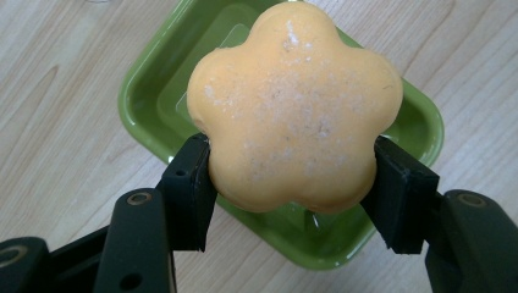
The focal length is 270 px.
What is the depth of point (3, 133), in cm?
16.1
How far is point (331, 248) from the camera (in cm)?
12.2
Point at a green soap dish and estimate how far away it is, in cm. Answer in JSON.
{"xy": [319, 241], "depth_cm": 12.8}
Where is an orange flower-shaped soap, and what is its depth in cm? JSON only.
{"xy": [296, 94], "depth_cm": 6.8}
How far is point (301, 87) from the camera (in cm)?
6.8
